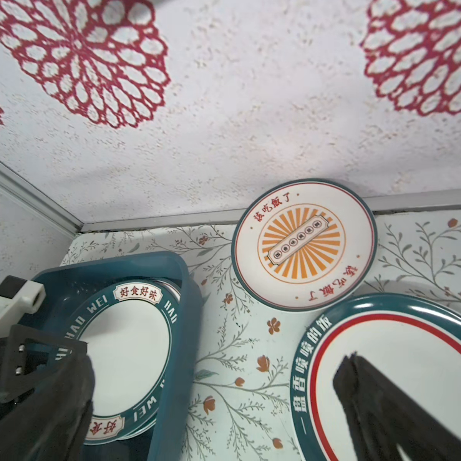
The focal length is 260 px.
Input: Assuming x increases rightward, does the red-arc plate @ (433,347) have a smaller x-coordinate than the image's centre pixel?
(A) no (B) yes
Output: A
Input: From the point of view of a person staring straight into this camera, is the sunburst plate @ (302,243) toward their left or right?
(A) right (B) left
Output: B
